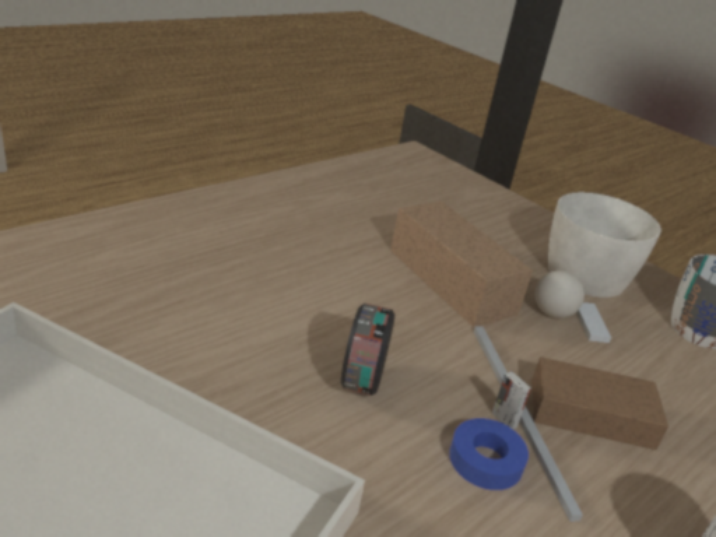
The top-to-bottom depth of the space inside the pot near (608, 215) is 8.5cm.
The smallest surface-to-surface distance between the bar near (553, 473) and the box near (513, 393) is 0.6cm.
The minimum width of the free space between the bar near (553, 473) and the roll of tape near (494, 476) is 1.7cm.
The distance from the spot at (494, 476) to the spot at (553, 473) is 6.2cm.
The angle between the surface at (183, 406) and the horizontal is 90°.
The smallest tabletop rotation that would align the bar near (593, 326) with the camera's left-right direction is 90°.
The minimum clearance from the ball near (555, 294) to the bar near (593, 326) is 0.9cm.
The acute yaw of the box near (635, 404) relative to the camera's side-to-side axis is 10°.
